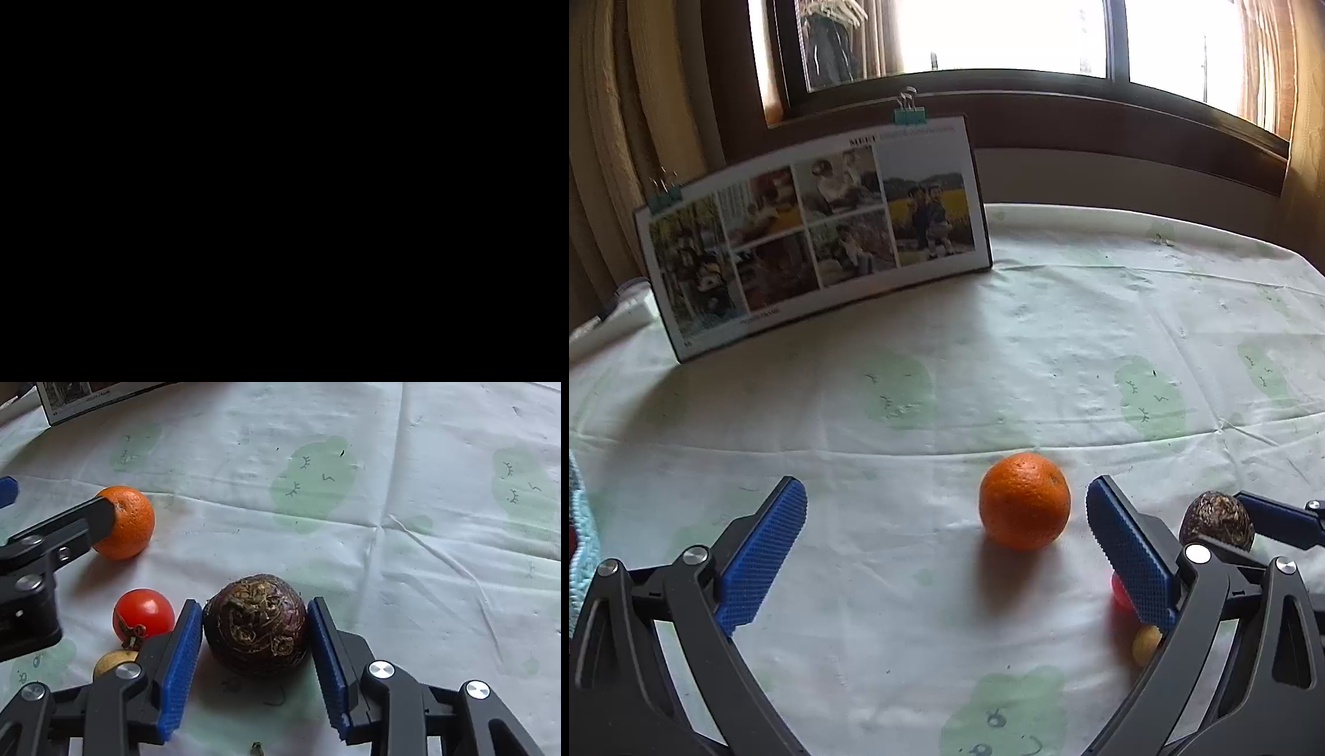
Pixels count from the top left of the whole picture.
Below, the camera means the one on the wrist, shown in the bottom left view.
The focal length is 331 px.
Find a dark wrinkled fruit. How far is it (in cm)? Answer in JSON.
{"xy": [256, 624], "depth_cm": 10.8}
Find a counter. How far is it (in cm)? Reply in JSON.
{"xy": [445, 502], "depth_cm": 14.5}
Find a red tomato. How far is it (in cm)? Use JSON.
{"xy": [143, 611], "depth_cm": 12.3}
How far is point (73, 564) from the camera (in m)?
0.180
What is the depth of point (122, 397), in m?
0.331
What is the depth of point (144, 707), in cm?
6.7
